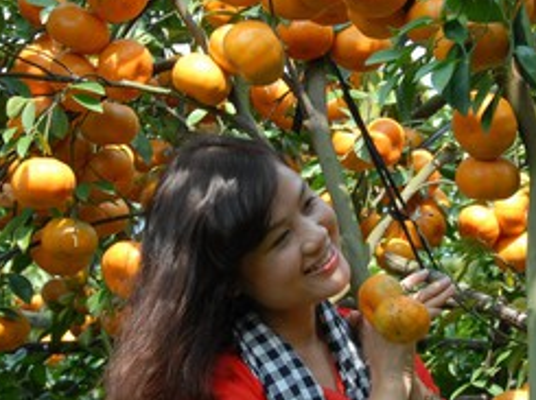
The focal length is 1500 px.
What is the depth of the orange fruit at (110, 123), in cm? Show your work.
Endpoints: (80, 125), (140, 125)
Physical size ≈ 11.5 cm
Size in pixels = 140 - 80 = 60 px
Distance from the camera = focal length · physical size / size in pixels = 1500 · 11.5 / 60 = 287.5 cm
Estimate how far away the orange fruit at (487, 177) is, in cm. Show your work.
Endpoints: (454, 179), (520, 181)
Physical size ≈ 10.1 cm
Size in pixels = √((520 - 454)² + (181 - 179)²) = 66 px
Distance from the camera = focal length · physical size / size in pixels = 1500 · 10.1 / 66 = 229.5 cm
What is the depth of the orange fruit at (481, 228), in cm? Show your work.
Endpoints: (456, 226), (500, 226)
Physical size ≈ 9.6 cm
Size in pixels = 500 - 456 = 44 px
Distance from the camera = focal length · physical size / size in pixels = 1500 · 9.6 / 44 = 327.3 cm
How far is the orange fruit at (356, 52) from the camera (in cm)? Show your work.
Endpoints: (332, 46), (377, 65)
Physical size ≈ 8.1 cm
Size in pixels = √((377 - 332)² + (65 - 46)²) = 49 px
Distance from the camera = focal length · physical size / size in pixels = 1500 · 8.1 / 49 = 248.0 cm
